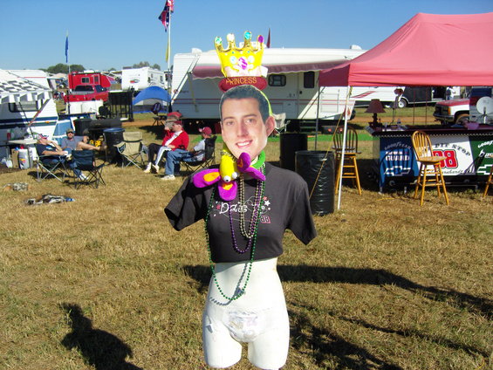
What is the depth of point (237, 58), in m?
1.65
